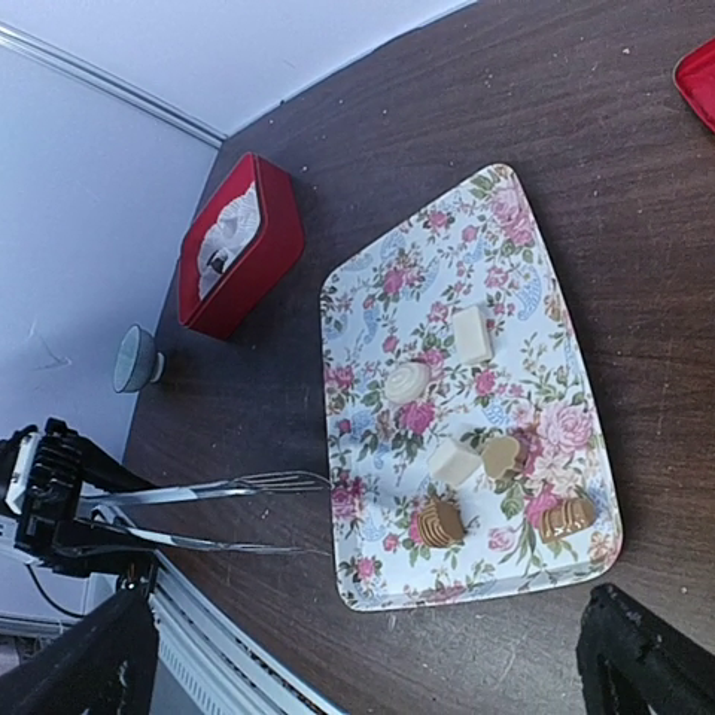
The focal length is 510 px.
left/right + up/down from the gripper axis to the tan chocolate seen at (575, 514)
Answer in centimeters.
Right: 11.1 centimetres and down: 8.6 centimetres.
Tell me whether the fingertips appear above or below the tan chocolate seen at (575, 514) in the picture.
Below.
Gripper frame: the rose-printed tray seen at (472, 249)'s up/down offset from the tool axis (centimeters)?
Up: 1.2 centimetres.
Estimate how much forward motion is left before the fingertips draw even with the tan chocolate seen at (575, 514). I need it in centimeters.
12.3 centimetres.
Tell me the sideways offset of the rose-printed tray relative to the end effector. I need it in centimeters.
Right: 8.3 centimetres.
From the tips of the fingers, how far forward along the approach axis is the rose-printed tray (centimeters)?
30.6 centimetres.
